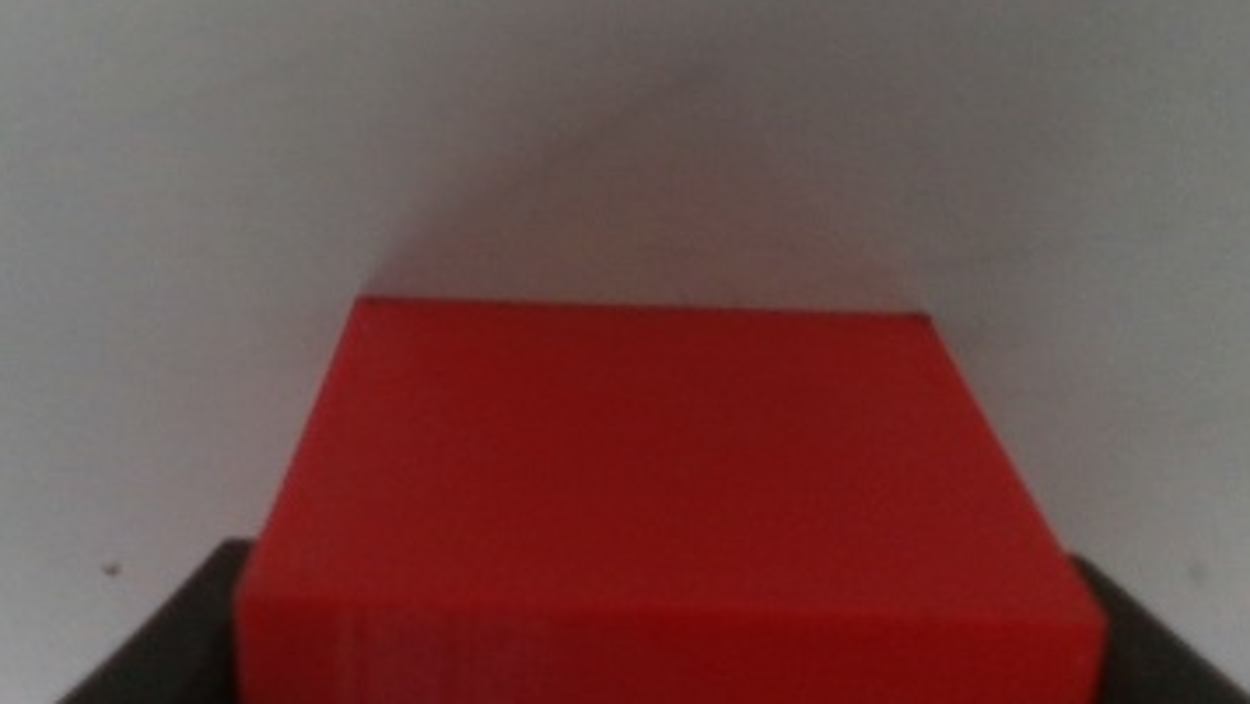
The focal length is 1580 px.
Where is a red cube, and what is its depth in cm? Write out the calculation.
Location: (674, 628)
Edge pixels: (243, 586), (1080, 586)
Size in pixels = 1080 - 243 = 837 px
Physical size ≈ 5.0 cm
Depth = focal length * physical size / size in pixels = 1580 * 5.0 / 837 = 9.4 cm
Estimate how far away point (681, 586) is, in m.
0.09
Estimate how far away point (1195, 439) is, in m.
0.14
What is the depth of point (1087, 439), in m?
0.14
